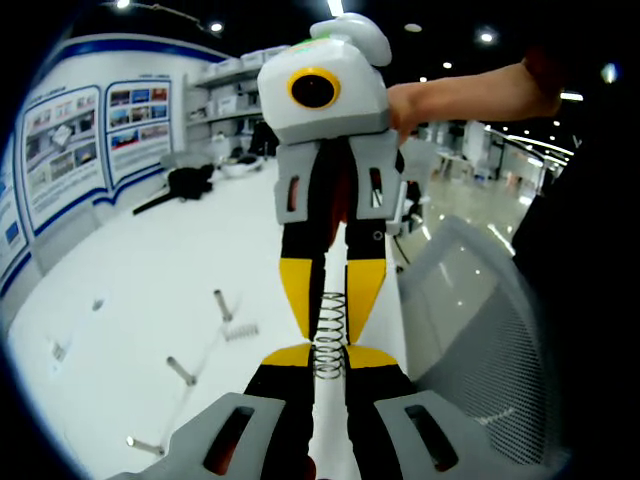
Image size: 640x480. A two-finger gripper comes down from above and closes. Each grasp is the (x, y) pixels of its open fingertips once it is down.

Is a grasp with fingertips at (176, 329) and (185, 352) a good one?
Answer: No

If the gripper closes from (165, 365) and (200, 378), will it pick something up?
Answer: Yes

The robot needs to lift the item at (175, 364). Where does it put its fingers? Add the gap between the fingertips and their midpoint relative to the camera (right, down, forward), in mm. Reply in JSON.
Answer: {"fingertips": [[175, 389], [188, 356]], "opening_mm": 51, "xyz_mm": [-169, 152, 176]}

